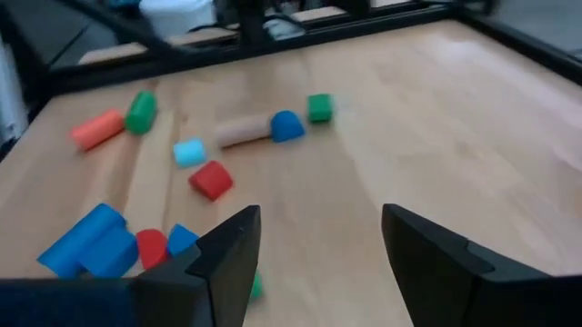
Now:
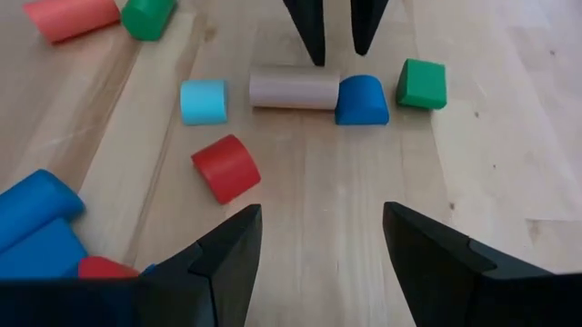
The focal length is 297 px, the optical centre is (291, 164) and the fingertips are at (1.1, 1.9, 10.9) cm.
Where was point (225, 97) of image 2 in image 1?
[203, 146]
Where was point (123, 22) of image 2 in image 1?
[126, 126]
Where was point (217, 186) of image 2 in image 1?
[209, 188]
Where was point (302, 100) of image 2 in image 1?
[249, 134]
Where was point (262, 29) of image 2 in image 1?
[218, 107]
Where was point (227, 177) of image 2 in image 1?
[214, 183]
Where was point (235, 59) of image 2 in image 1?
[204, 127]
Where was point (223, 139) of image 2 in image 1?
[207, 163]
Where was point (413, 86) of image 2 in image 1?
[313, 108]
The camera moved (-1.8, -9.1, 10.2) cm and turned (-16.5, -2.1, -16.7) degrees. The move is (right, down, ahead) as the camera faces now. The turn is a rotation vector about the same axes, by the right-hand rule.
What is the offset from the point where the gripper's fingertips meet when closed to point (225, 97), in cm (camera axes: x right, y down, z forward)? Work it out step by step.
In image 1: (203, 146)
Lens distortion: small
Without the rotation = (203, 146) rotated by (16.5, 2.1, 16.7) degrees = (231, 33)
Shift in y = 33 - 97 = -64 px
Pixels from centre = 33 - 164 = -131 px
Depth = (focal length * move down - pixels from centre * move ahead) / shift = (297 * (-9.1) - (-131) * 10.2) / (-64) = (-2702.7 - (-1336.2)) / (-64) = -1366.5 / (-64) = 21.4 cm
Right of the camera = (x - centre x) * depth / focal length = (225 - 291) * 21.4 / 297 = -4.8 cm
Down from the camera = (y - centre y) * depth / focal length = (97 - 164) * 21.4 / 297 = -4.8 cm
Offset = (right, down, depth) - fingertips = (-4.8, -4.8, 21.4) - (1.1, 1.9, 10.9) = (-5.9, -6.7, 10.5) cm
Would closing now pinch that exact spot? no
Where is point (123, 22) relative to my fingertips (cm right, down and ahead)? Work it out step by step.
In image 1: (126, 126)
Lens distortion: small
Without the rotation = (126, 126) rotated by (16.5, 2.1, 16.7) degrees = (155, -15)
Shift in y = -15 - 22 = -37 px
Pixels from centre = -15 - 164 = -179 px
Depth = (focal length * move down - pixels from centre * move ahead) / shift = (297 * (-9.1) - (-179) * 10.2) / (-37) = (-2702.7 - (-1825.8)) / (-37) = -876.9 / (-37) = 23.7 cm
Right of the camera ≈ -13.6 cm
Down from the camera ≈ -11.5 cm
Offset = (right, down, depth) - fingertips = (-13.6, -11.5, 23.7) - (1.1, 1.9, 10.9) = (-14.7, -13.4, 12.8) cm
Would closing now pinch that exact spot? no
